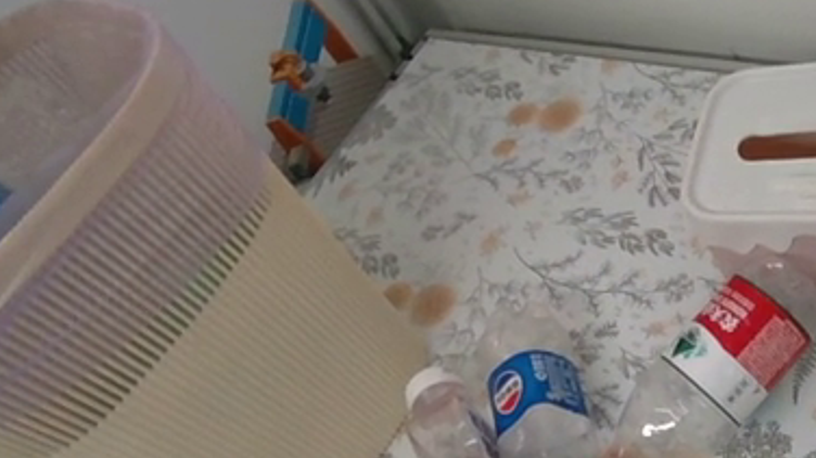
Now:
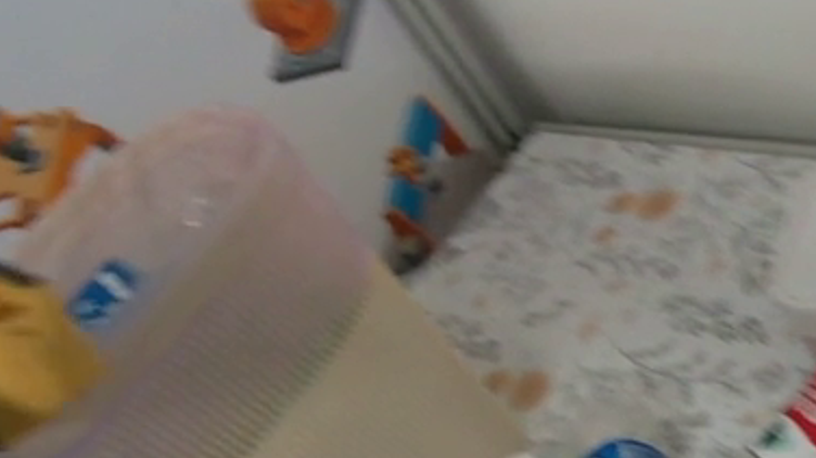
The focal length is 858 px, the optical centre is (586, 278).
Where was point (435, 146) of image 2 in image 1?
[321, 51]
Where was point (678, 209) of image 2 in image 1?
[580, 121]
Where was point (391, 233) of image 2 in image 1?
[276, 144]
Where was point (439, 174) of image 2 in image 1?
[326, 82]
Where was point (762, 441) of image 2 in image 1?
[675, 349]
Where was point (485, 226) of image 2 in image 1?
[378, 137]
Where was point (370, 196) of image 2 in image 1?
[251, 103]
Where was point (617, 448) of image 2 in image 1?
[528, 359]
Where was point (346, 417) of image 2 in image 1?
[248, 334]
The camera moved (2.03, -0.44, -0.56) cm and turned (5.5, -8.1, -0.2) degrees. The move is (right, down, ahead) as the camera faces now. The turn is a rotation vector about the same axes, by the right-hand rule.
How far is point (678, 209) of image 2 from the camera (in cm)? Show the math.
Same point in image 1: (580, 121)
Lens distortion: small
Corrected for the turn = (580, 121) rotated by (-5.5, 8.1, 0.2) degrees = (702, 204)
Disparity in x = 702 - 678 = 24 px
Pixels from centre = 702 - 586 = 116 px
Depth = (focal length * move right - pixels from centre * move ahead) / disparity = (858 * 2.03 - 116 * (-0.56)) / 24 = (1741.74 - (-64.96)) / 24 = 1806.7 / 24 = 75.3 cm
